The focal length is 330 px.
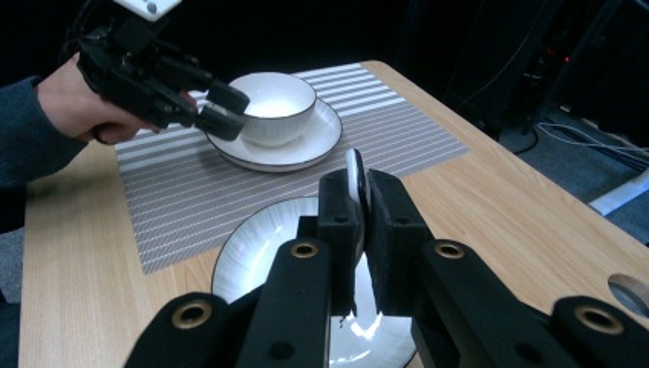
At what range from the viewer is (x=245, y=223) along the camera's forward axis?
1.004 feet

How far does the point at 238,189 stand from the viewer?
0.39 metres

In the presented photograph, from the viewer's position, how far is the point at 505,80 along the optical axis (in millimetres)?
1377

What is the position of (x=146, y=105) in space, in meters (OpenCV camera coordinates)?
(-0.143, -0.064, 0.267)

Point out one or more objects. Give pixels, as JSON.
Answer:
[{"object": "spoon", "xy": [354, 166]}]

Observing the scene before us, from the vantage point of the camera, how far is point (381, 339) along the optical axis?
0.26m

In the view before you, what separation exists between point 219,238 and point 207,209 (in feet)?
0.14

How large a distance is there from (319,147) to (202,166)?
0.15 metres

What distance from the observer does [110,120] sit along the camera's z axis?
0.929ft

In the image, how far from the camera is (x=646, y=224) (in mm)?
1307

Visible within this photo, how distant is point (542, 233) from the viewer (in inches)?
15.27

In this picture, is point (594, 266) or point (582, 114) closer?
point (594, 266)

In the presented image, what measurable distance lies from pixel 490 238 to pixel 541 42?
4.346ft

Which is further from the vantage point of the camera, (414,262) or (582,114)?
(582,114)

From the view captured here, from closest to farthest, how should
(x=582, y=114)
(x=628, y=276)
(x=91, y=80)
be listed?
1. (x=91, y=80)
2. (x=628, y=276)
3. (x=582, y=114)

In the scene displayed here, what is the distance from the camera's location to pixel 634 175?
1538mm

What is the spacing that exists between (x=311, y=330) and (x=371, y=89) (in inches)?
23.00

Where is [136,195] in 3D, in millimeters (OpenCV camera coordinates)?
(-207, 12, 367)
